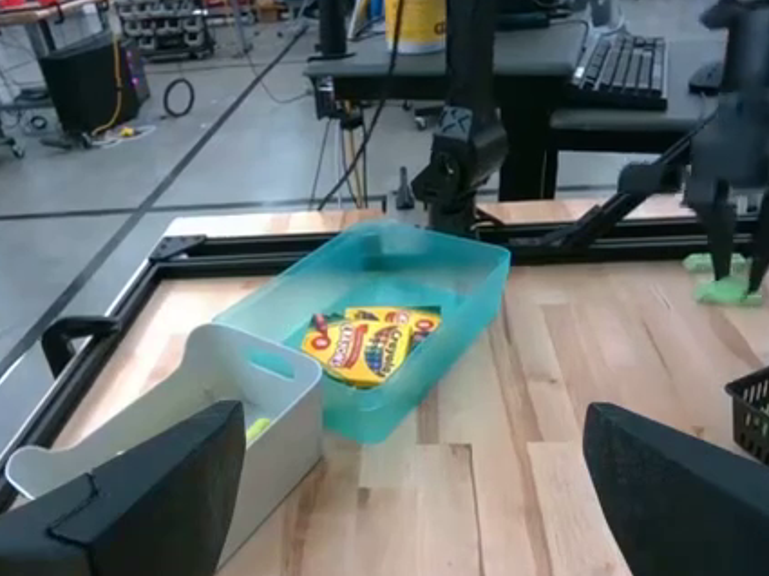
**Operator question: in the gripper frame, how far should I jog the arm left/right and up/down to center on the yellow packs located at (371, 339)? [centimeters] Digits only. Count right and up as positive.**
[-0.2, -14.7]

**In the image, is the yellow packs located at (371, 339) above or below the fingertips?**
above

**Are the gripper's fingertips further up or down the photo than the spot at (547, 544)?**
up

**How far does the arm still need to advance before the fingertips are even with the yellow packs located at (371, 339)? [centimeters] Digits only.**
41.4

